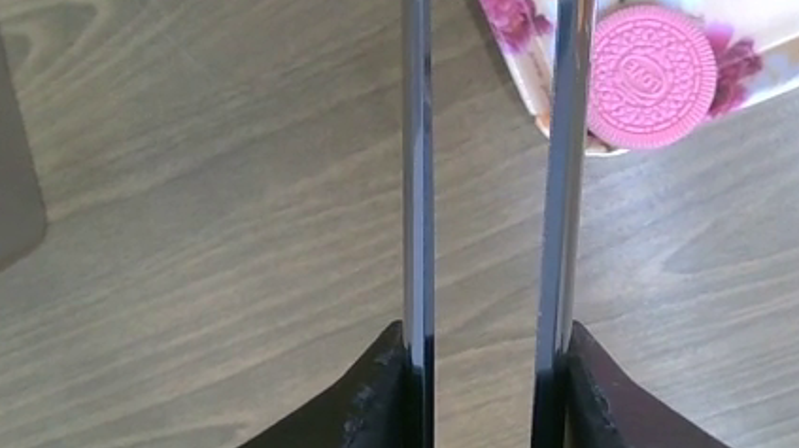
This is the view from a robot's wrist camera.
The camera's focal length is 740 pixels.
Prompt: Assuming grippers parked at each side edge of the image and the closer one picks things up, will the right gripper pick up the pink cookie located at (650,59)?
Response: Yes

Prompt: To find the floral tray located at (784,6) in a copy of this photo rotated 180 degrees, should you look on the left or right?
Response: Left

Prompt: Splitting the image down the middle, would the left piece hold less or more of the floral tray located at (784,6) than the right piece?
Response: Less

